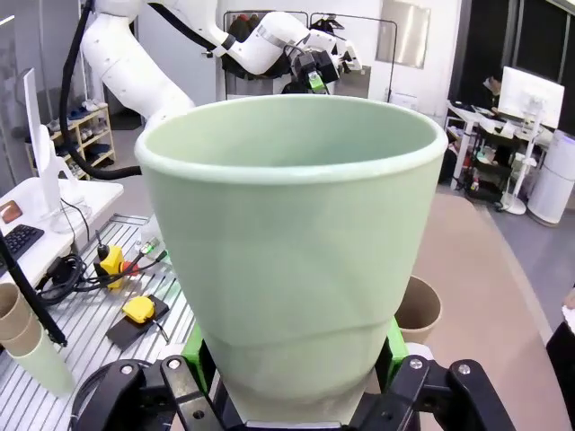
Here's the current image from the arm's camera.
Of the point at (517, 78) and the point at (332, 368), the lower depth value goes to the point at (332, 368).
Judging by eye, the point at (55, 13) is 1.93 m from the camera.
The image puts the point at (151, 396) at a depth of 0.09 m.
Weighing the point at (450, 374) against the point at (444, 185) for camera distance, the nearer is the point at (450, 374).
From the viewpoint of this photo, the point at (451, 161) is 2.77 m away.
